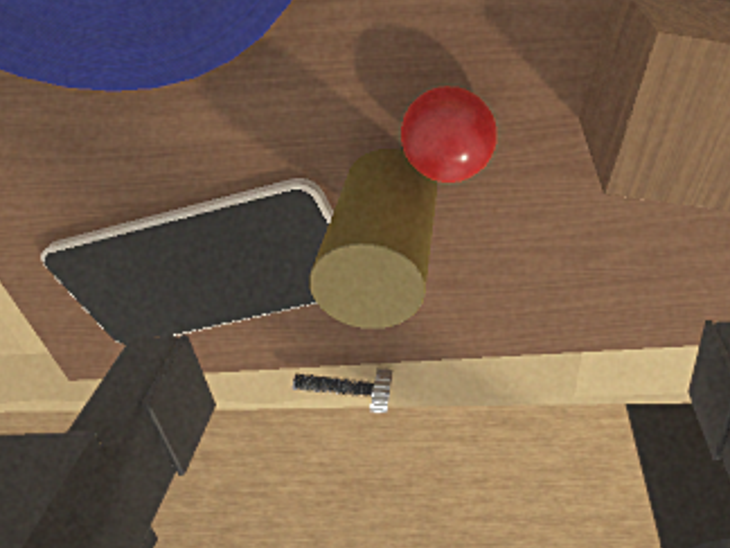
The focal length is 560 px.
Which is at less depth: the phone at <197, 262> or the cylinder at <377, 244>? Answer in JSON.
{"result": "cylinder"}
camera to the ball at <449, 134> distance pls
Report lengths in m. Answer in JSON.
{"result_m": 0.206}
Depth to the point at <269, 174>, please. Report lengths in m. Answer in JSON.
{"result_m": 0.279}
Is the point at <465, 93> nearer the camera than the bolt at <350, 386> is? Answer in JSON.
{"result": true}
What's the z-distance of the point at <613, 80> from the camera? Report lengths in m. Answer in JSON.
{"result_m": 0.183}
The point at <57, 237> vs the point at <535, 449>: is the first one farther from the camera? Answer in JSON.
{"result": false}
Check: the point at <248, 427> nearer than 0.84 m to camera? Answer in JSON.
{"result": false}
what depth is the point at <399, 188> at
Report lengths in m. Answer in JSON.
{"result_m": 0.235}
